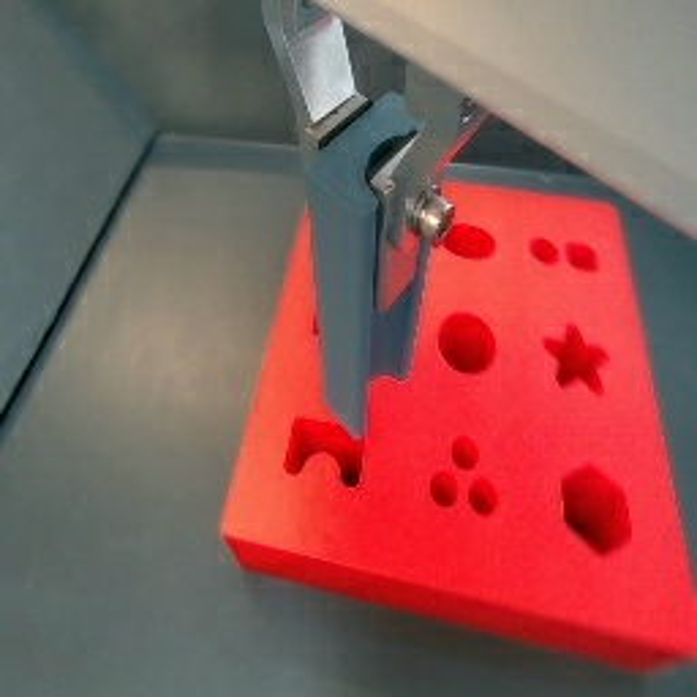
> I want to know how far the spot at x=641, y=554 is from the spot at x=265, y=200. (in metres)
0.345 m.
> How far is the spot at x=641, y=554 from where the picture was taken (metres)?
0.205 m.
> I want the one farther from the camera, the spot at x=450, y=50 or the spot at x=456, y=466.
The spot at x=456, y=466.
> How much is the distance from the spot at x=450, y=50 to the spot at x=456, y=521 (metres)?
0.181 m.
> Depth-wise, how much farther is the spot at x=692, y=298 than the spot at x=325, y=330 (metres)?
0.175 m.
> Where along the depth axis is the spot at x=456, y=521, counting from the camera (metres)?
0.214 m.
